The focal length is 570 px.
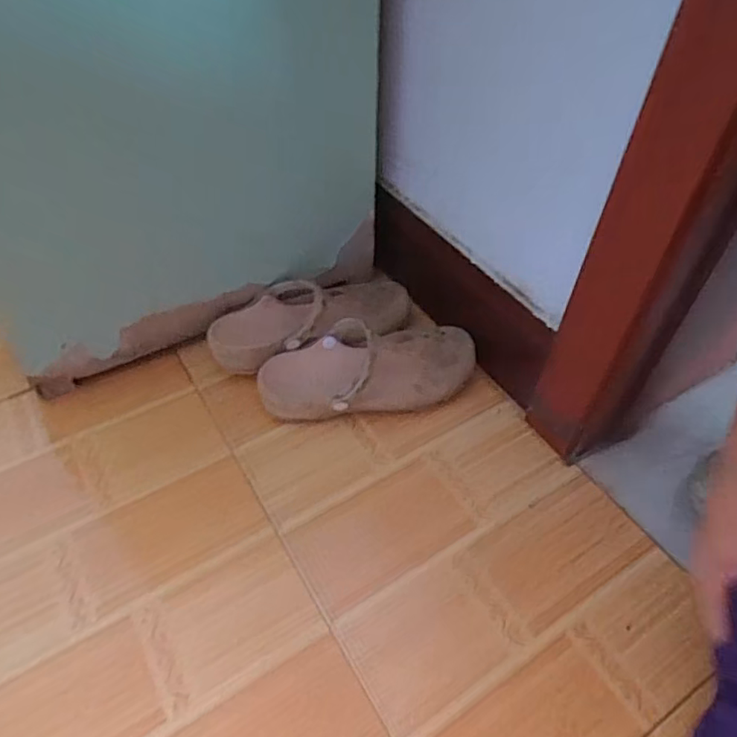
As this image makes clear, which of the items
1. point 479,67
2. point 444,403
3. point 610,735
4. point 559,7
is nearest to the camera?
point 610,735

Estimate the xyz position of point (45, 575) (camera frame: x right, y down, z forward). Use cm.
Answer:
(-29.1, 18.7, 51.4)

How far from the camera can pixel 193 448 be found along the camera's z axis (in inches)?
24.18

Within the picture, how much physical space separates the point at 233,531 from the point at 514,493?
28.2 cm

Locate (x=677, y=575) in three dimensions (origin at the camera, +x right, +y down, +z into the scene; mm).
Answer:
(284, 191, 526)

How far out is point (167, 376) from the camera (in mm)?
669

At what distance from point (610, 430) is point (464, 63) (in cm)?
40.1

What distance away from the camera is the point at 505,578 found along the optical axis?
526 mm

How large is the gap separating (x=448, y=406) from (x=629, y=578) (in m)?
0.25

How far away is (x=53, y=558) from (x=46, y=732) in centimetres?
14.2

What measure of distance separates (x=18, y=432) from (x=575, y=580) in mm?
596

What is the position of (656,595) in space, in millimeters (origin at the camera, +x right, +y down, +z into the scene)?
(261, 205, 517)

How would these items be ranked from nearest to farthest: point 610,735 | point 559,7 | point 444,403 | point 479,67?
point 610,735 → point 559,7 → point 479,67 → point 444,403

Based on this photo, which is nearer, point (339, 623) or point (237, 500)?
point (339, 623)

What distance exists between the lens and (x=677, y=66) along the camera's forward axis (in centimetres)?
36.7

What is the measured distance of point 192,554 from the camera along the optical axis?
1.748 ft

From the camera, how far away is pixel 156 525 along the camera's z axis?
1.809 ft

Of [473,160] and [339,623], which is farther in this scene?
[473,160]

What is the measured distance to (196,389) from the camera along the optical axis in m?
0.66

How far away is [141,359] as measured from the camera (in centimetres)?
66.6

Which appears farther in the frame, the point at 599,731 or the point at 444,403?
the point at 444,403

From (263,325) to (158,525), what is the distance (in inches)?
10.28

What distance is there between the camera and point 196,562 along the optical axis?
0.53 m
